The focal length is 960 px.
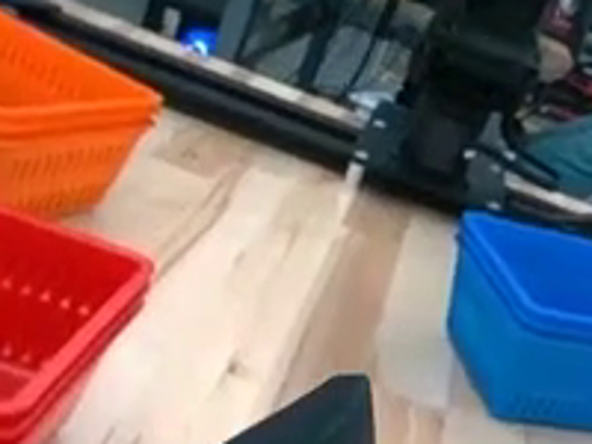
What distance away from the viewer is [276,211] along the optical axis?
668 millimetres

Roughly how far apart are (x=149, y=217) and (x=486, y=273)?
0.20m

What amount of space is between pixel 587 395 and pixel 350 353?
0.13 m

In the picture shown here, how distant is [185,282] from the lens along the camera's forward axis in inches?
20.94

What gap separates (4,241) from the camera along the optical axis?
15.42 inches

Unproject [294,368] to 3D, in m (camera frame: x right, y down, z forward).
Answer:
(0.001, 0.072, 0.482)

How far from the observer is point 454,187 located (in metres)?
0.77

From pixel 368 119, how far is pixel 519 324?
0.43m

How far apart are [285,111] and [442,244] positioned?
0.21m

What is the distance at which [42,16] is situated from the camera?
851 millimetres

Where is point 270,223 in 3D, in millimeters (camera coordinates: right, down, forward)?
(-13, 1, 642)

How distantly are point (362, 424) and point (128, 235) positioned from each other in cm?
47.3

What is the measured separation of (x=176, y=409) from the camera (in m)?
0.42

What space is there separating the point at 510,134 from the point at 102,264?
1.579 ft

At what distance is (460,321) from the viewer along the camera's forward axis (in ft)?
1.79

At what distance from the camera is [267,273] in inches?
22.59

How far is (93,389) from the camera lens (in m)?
0.42

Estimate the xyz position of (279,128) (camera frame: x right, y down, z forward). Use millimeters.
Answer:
(-9, -74, 792)
